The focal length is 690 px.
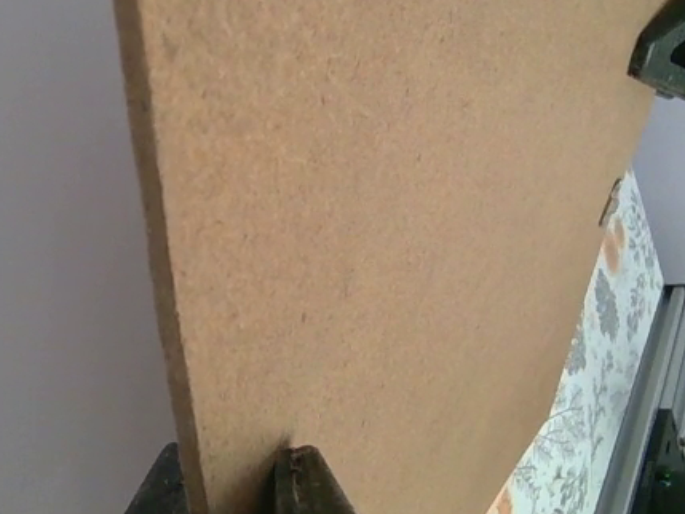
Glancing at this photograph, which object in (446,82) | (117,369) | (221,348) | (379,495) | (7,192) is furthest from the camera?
(117,369)

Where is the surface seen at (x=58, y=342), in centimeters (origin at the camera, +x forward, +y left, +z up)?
(19.3, 8.3, -2.5)

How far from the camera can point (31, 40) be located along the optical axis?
0.195 meters

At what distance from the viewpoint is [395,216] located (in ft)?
0.360

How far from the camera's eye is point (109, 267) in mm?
211

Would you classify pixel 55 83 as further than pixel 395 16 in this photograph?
Yes

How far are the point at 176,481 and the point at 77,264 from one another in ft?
0.460

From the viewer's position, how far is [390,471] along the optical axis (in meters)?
0.148

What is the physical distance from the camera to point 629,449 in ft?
2.066

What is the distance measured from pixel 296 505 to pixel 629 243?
71.1 cm

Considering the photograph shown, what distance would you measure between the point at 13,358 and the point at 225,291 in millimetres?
136

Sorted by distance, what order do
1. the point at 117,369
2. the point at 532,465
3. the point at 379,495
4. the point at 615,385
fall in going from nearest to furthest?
the point at 379,495 < the point at 117,369 < the point at 532,465 < the point at 615,385

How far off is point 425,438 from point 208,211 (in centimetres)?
11.5

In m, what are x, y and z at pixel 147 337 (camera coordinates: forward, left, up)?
(0.221, 0.064, -0.027)

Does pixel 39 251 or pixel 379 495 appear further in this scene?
pixel 39 251

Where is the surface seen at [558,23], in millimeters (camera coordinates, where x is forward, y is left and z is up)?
(165, -48, 53)

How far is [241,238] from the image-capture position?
72 mm

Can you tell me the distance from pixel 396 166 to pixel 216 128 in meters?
0.045

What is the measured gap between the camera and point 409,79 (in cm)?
10.1

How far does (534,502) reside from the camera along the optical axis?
18.10 inches

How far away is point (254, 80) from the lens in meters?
0.067

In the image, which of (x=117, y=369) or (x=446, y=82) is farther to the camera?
(x=117, y=369)

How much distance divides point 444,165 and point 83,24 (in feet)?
0.481
